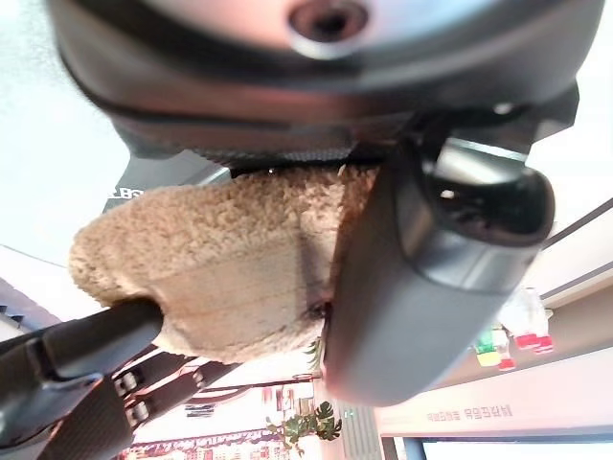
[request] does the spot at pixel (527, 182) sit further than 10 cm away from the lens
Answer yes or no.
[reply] no
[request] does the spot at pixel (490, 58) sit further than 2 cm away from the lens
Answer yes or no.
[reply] yes
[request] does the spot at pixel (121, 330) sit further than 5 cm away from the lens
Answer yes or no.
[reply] yes
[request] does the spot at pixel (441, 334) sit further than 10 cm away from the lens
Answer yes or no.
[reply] no
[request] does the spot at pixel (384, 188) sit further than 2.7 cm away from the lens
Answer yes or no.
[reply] yes
